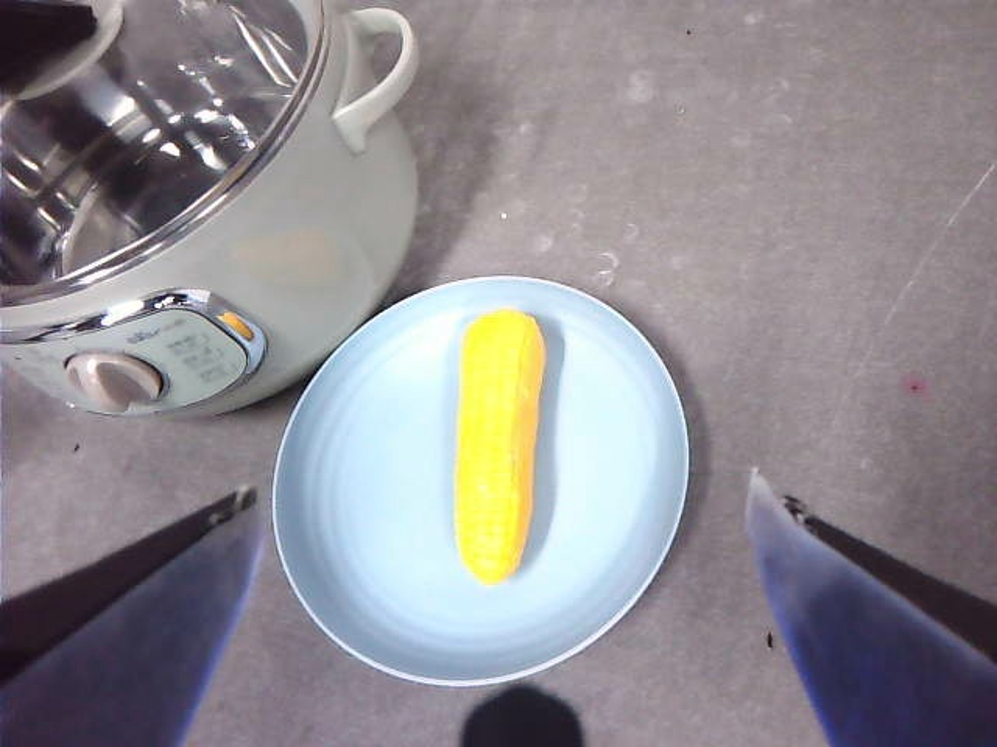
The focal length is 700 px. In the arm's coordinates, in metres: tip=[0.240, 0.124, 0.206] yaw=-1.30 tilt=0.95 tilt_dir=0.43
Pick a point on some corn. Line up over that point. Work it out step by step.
Corn: pixel (499, 444)
Going straight down, the gripper lands at: (604, 674)
Gap right in the picture ≈ -0.037 m
Gap up in the picture ≈ 0.089 m
Picture right, in the arm's axes = (cos(yaw), sin(yaw)) = (cos(-1.30), sin(-1.30)) = (0.267, -0.964)
Picture up, in the arm's axes = (-sin(yaw), cos(yaw)) = (0.964, 0.267)
Move = gap right × picture right + gap up × picture up = -0.037 × (0.267, -0.964) + 0.089 × (0.964, 0.267) = (0.076, 0.059) m
Target = tip + move = (0.240, 0.124) + (0.076, 0.059) = (0.316, 0.183) m
Length of the move = √(0.076² + 0.059²) = 0.096 m
Already lined up (within 0.02 m)? 0.096 ≥ 0.02, so no
